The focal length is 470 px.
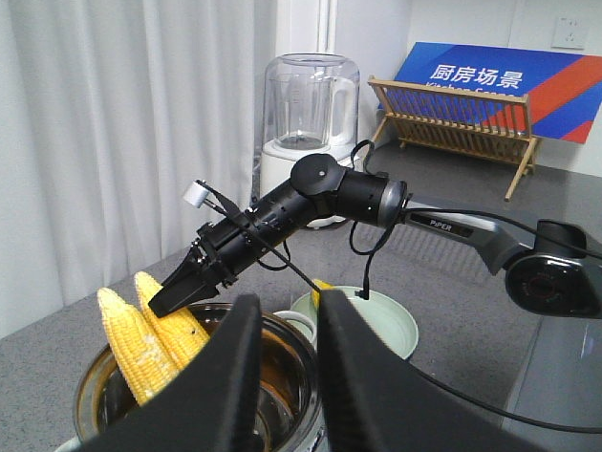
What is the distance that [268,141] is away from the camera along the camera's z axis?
1072mm

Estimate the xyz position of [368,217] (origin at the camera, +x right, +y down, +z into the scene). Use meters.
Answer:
(0.075, -0.010, 0.532)

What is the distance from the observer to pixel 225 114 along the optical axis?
957mm

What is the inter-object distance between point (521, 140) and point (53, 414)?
1223 millimetres

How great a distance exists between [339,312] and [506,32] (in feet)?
5.235

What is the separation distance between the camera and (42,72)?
64.9 cm

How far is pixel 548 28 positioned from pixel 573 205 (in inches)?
21.24

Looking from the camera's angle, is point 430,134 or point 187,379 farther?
point 430,134

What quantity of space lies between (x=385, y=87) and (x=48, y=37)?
92.8 centimetres

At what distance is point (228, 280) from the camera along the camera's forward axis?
523 millimetres

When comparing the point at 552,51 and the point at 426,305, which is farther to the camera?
the point at 552,51

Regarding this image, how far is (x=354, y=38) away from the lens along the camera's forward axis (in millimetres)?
1302

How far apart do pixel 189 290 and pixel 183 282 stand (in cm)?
1.1

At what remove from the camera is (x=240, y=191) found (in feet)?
3.543

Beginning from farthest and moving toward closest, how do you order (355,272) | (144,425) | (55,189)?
(355,272) > (55,189) > (144,425)

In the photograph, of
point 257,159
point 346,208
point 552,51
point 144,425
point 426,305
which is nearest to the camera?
point 144,425

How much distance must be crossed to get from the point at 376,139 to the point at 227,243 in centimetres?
112.0

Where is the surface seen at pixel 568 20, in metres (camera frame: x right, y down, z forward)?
(0.757, -0.584, 1.349)

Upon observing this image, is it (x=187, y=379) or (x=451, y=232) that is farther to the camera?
(x=451, y=232)

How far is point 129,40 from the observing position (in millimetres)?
741

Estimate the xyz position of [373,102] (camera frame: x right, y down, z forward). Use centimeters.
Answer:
(23.0, -39.5, 150.8)

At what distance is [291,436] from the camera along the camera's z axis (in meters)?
0.428

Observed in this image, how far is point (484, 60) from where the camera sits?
1.452 meters
